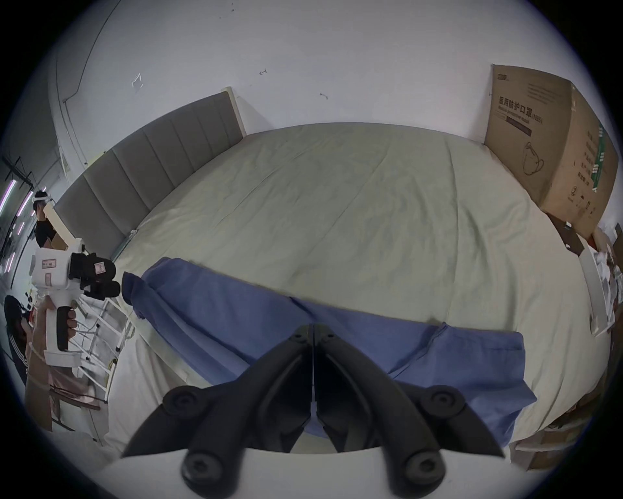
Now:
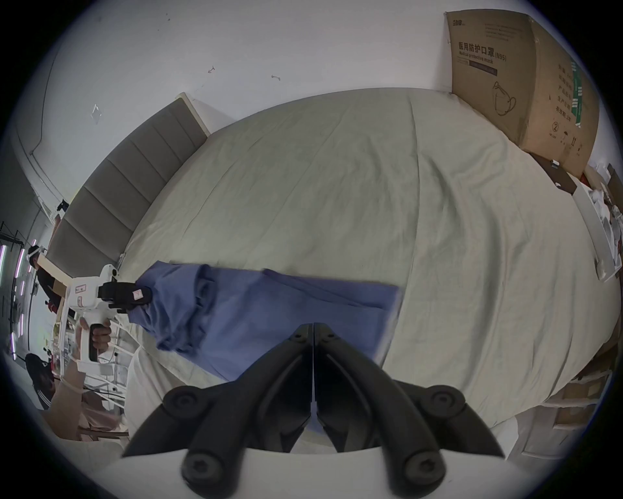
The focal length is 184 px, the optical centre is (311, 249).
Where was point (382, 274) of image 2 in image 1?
[425, 311]
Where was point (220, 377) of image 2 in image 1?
hidden
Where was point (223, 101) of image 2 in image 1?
[267, 105]
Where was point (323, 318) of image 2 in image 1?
[370, 345]
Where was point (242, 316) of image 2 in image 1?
[283, 332]
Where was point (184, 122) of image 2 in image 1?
[225, 116]
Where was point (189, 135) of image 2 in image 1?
[226, 130]
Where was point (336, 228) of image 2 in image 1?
[385, 261]
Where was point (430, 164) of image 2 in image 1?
[467, 216]
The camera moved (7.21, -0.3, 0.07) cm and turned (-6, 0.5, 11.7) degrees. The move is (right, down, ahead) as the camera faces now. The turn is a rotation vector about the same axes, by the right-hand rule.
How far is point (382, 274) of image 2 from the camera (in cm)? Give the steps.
Same point in image 1: (425, 311)
Lens distortion: too large to triangulate
Depth by eye ≈ 21.0 cm
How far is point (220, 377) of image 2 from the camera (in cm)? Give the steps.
Same point in image 1: hidden, so can't triangulate
Depth by eye ≈ 18.8 cm
